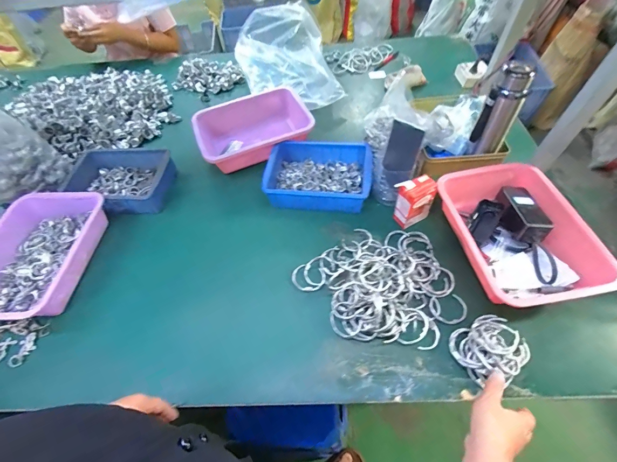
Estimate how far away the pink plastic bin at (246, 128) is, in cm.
85.3
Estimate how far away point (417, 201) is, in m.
0.63
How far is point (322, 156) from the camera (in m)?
0.71
